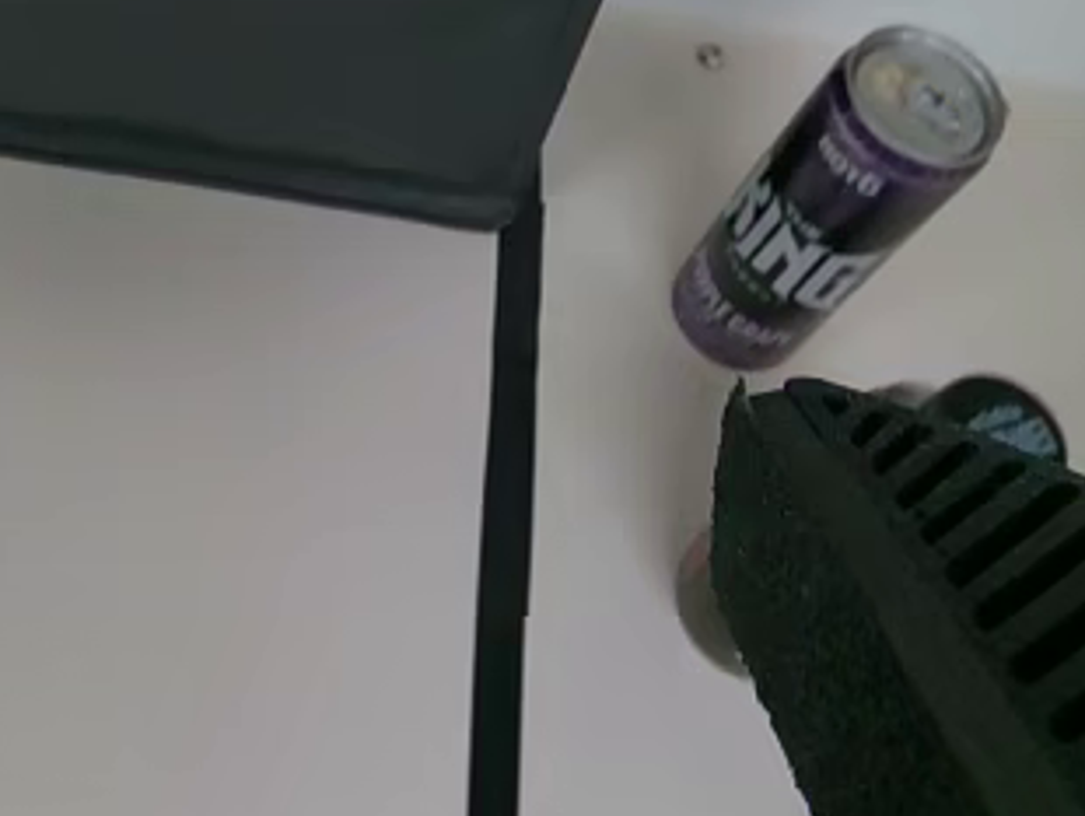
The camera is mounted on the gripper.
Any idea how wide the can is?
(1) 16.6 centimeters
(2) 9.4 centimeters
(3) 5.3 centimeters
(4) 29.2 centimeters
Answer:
3
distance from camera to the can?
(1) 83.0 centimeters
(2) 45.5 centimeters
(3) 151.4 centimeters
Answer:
2
